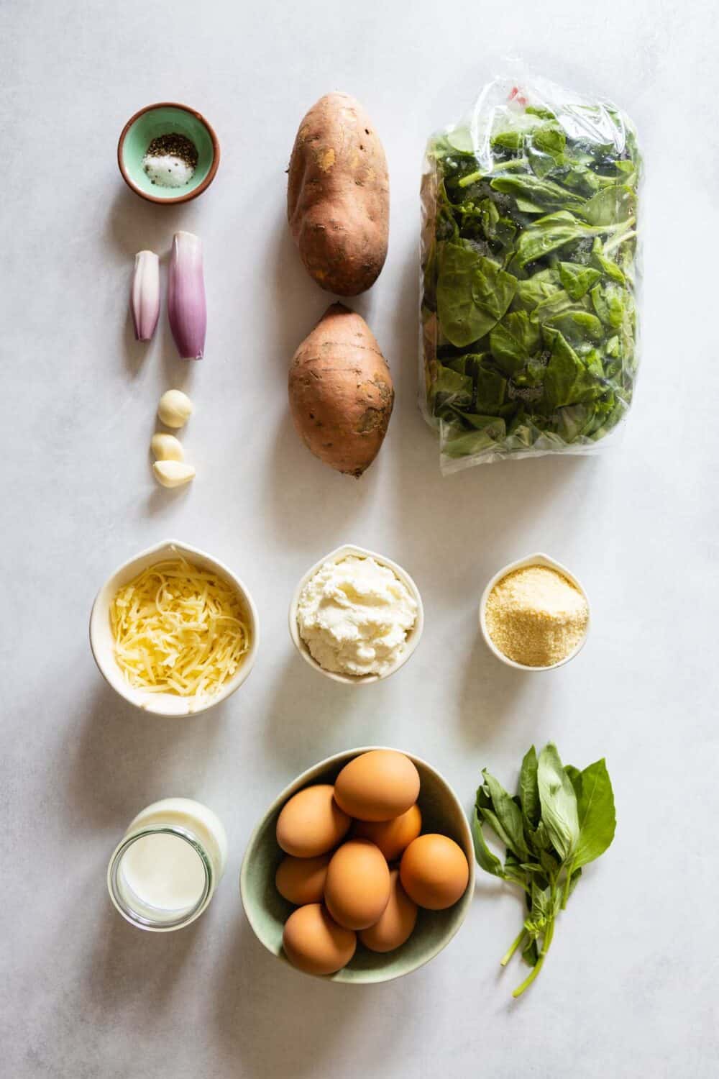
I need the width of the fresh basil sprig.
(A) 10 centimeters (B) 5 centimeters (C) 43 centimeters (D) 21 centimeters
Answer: A
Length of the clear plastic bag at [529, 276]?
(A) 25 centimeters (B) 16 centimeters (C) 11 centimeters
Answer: A
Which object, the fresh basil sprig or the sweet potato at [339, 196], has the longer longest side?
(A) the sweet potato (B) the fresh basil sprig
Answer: B
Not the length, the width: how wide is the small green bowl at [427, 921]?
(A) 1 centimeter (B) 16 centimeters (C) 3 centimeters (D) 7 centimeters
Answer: B
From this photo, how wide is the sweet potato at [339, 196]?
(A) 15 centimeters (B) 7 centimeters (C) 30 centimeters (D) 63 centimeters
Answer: B
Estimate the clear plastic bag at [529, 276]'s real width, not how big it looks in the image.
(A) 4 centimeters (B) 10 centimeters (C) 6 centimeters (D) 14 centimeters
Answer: D
